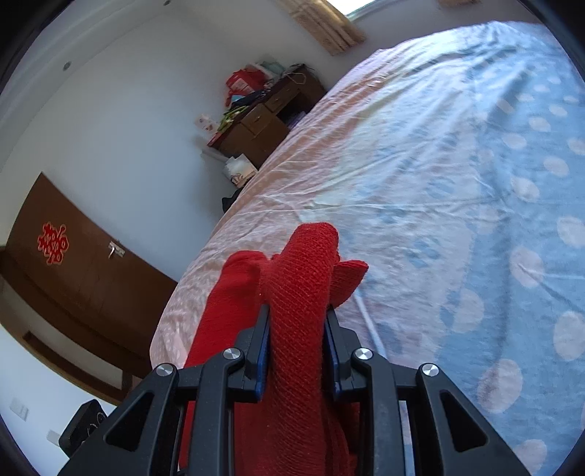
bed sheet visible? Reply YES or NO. YES
